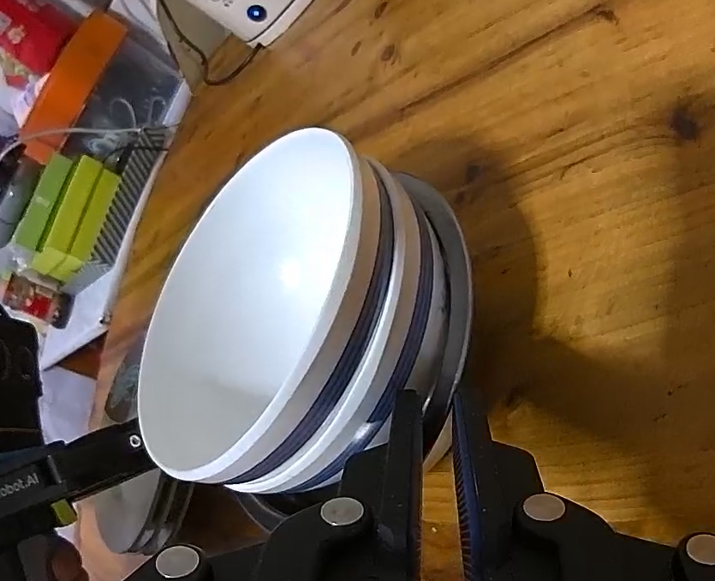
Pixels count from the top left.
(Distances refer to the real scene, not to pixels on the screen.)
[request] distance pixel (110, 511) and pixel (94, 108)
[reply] approx. 67 centimetres
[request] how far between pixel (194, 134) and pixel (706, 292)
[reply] approx. 58 centimetres
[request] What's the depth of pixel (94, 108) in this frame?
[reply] approx. 74 centimetres
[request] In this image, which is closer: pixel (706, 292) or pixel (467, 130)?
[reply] pixel (706, 292)
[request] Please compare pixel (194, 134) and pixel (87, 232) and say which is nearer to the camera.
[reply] pixel (194, 134)
